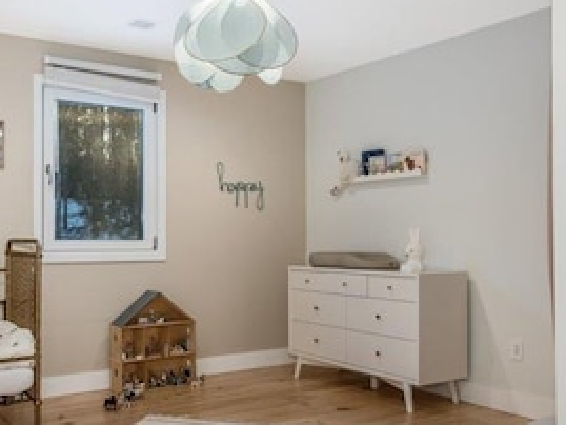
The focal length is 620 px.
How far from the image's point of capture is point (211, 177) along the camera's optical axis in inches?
197

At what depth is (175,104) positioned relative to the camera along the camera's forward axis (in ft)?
15.8

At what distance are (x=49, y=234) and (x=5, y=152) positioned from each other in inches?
24.8

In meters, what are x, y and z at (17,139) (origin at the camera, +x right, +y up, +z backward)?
(-1.81, 0.49, -4.11)

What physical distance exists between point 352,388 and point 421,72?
92.4 inches

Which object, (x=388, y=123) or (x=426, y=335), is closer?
(x=426, y=335)

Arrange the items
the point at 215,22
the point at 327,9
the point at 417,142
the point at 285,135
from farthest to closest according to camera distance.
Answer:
the point at 285,135 > the point at 417,142 > the point at 327,9 > the point at 215,22

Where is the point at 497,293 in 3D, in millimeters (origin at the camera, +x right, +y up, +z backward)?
(1360, -521, -4108)

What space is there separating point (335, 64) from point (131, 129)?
169 cm

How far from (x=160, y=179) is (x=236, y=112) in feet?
2.95

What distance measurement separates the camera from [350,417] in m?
3.87

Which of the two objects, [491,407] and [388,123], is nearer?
[491,407]

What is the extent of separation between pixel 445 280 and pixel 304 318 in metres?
1.18

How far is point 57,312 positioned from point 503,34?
3.47m

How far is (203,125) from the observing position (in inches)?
195

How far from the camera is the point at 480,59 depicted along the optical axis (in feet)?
13.8

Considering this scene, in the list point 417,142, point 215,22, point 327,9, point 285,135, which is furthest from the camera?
point 285,135

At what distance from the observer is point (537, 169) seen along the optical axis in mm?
3913

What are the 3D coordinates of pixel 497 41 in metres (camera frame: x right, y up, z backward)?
(1.35, 1.09, -4.12)

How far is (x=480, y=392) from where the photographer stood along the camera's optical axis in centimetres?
418

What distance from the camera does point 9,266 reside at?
3.96 m

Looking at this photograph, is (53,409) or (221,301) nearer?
(53,409)

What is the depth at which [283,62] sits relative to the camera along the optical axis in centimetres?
257
